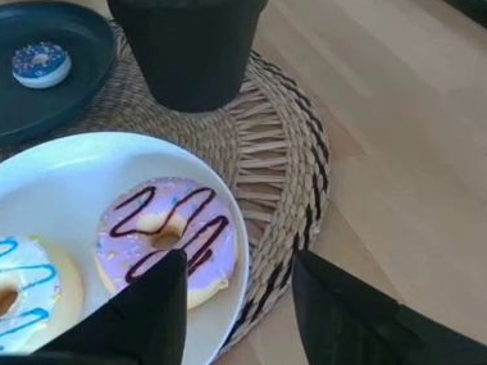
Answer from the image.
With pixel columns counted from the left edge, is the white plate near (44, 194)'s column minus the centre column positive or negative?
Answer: Negative
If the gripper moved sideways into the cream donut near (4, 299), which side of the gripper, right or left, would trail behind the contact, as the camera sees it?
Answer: Right
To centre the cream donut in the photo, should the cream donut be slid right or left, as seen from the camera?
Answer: Right
